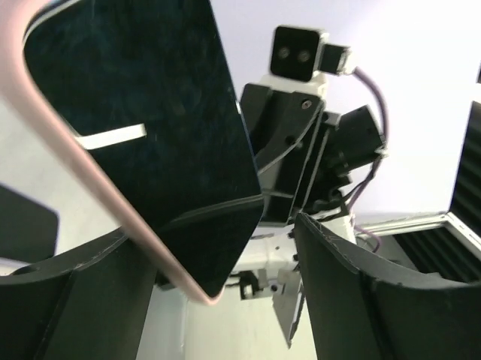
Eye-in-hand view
Operator: Could you estimate how far the phone near (121, 82) is from the camera?
Robot: Roughly 78 mm.
Operator: How far should the hand move laterally to line up with the phone near (121, 82)?
Robot: 26 mm to the left.
